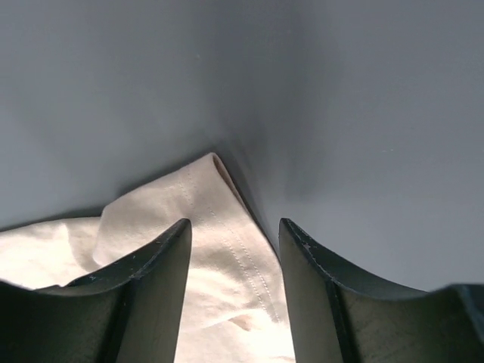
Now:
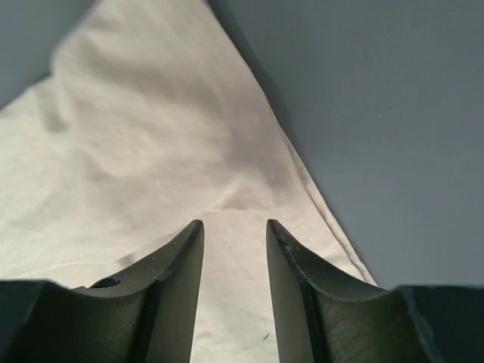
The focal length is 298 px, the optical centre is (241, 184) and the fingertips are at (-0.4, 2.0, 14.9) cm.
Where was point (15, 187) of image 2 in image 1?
[27, 280]
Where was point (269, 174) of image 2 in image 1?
[274, 313]
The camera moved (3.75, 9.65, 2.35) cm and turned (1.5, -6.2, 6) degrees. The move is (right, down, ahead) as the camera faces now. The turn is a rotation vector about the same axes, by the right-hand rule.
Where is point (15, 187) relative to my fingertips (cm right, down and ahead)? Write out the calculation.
Same point in image 1: (27, 280)
Lens distortion: small
With the camera's turn undone = (27, 280) rotated by (-1.5, 6.2, -6) degrees = (81, 301)
Shift in y = 301 - 187 = 114 px
Pixels from centre = 301 - 184 = 117 px
Depth = (focal length * move down - pixels from centre * move ahead) / shift = (298 * 9.65 - 117 * 2.35) / 114 = (2875.7 - 274.95) / 114 = 2600.75 / 114 = 22.8 cm
Right of the camera: about -17.6 cm
Down from the camera: about 0.3 cm
From the fingertips = (right, down, depth) - fingertips = (-17.6, 0.3, 22.8) - (-0.4, 2.0, 14.9) = (-17.2, -1.7, 7.9) cm
Would the fingertips close on that exact spot? no
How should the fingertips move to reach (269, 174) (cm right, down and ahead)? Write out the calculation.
Same point in image 1: (274, 313)
Lens distortion: small
With the camera's turn undone = (274, 313) rotated by (-1.5, 6.2, -6) degrees = (322, 319)
Shift in y = 319 - 174 = 145 px
Pixels from centre = 319 - 184 = 135 px
Depth = (focal length * move down - pixels from centre * move ahead) / shift = (298 * 9.65 - 135 * 2.35) / 145 = (2875.7 - 317.25) / 145 = 2558.45 / 145 = 17.6 cm
Right of the camera = (x - centre x) * depth / focal length = (269 - 241) * 17.6 / 298 = 1.7 cm
Down from the camera = (y - centre y) * depth / focal length = (174 - 184) * 17.6 / 298 = -0.6 cm
From the fingertips = (right, down, depth) - fingertips = (1.7, -0.6, 17.6) - (-0.4, 2.0, 14.9) = (2.1, -2.6, 2.7) cm
Would the fingertips close on that exact spot? no
